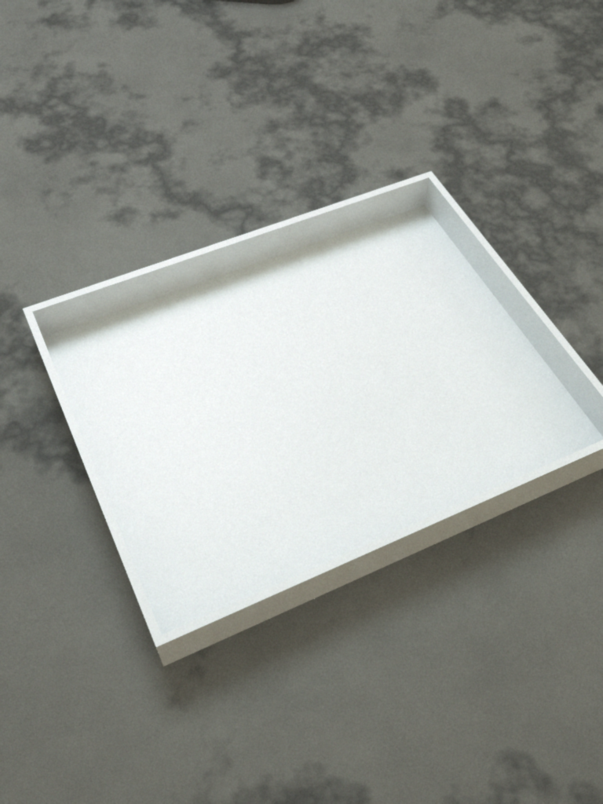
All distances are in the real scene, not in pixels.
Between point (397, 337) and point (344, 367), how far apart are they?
0.032 m

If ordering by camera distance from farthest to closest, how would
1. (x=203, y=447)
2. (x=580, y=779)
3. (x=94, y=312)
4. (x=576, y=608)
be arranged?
1. (x=94, y=312)
2. (x=203, y=447)
3. (x=576, y=608)
4. (x=580, y=779)

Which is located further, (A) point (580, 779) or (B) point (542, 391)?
(B) point (542, 391)

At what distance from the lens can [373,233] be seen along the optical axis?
1.606 ft

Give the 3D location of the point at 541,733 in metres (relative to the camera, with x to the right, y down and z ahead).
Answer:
(0.092, 0.127, 0.348)

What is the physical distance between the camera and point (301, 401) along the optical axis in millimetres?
429

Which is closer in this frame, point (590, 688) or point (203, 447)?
point (590, 688)

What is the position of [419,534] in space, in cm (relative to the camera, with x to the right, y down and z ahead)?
(4.8, 5.4, 37.4)

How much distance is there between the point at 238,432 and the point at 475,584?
12.5cm

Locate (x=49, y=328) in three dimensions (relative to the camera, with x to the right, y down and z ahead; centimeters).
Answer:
(-12.4, -3.6, 44.6)

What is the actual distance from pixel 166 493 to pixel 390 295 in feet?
0.509

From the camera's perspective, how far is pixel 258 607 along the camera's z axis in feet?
1.173

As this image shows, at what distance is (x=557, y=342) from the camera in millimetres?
425

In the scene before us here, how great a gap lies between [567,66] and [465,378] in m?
0.259

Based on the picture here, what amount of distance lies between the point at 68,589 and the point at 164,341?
13.1 cm

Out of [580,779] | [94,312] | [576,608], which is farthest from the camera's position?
[94,312]

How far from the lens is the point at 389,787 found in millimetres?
337

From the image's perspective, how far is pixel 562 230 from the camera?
19.51 inches

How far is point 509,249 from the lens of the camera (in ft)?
1.600

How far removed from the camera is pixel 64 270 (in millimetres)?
478

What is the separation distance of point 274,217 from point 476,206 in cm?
11.3

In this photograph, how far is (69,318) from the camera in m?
0.447

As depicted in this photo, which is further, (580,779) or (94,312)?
(94,312)
